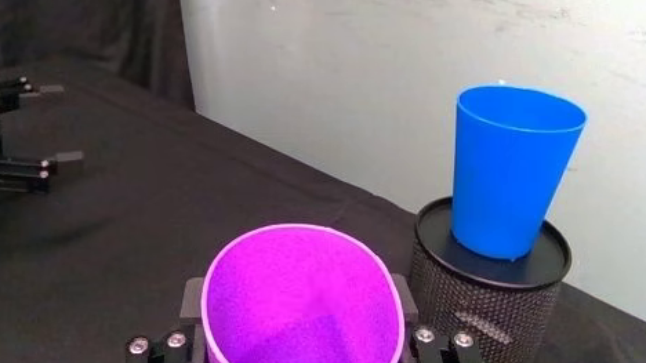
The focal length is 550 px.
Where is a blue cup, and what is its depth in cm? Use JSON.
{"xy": [516, 135], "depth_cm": 26.0}
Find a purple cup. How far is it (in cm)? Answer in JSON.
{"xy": [300, 302], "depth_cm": 16.6}
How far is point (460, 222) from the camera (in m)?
0.306
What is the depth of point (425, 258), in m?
0.304
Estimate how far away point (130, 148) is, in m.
0.608
